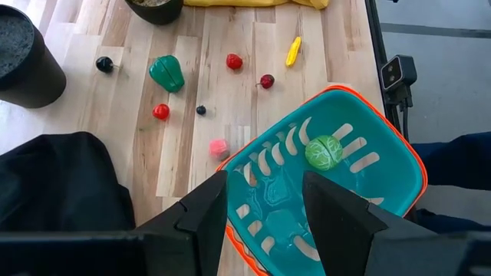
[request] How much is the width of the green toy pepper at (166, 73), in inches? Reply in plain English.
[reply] The physical width of the green toy pepper at (166, 73) comes out to 2.1 in.
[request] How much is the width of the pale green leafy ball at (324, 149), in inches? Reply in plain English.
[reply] The physical width of the pale green leafy ball at (324, 149) comes out to 2.0 in.
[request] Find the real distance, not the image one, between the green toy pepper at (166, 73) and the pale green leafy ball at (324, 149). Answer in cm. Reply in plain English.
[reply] distance from the green toy pepper at (166, 73) to the pale green leafy ball at (324, 149) is roughly 25.9 cm
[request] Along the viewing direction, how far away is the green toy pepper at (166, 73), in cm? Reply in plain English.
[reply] From the lens, the green toy pepper at (166, 73) is about 37.1 cm away.
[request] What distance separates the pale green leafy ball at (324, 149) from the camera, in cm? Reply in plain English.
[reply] Measured from the camera, the pale green leafy ball at (324, 149) is 35.6 cm away.
